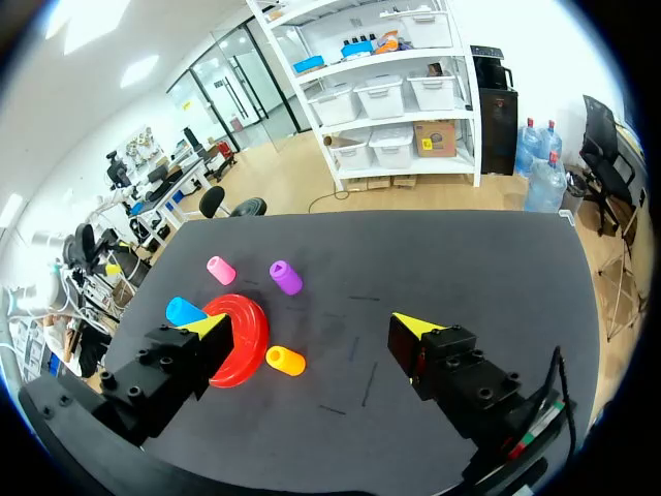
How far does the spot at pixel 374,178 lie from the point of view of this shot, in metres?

1.615

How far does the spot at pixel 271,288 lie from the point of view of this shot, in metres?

0.378

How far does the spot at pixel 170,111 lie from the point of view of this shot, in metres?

3.067

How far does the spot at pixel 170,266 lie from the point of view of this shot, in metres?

0.600

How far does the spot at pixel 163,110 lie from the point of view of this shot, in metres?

2.908

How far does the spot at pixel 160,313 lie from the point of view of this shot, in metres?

0.457

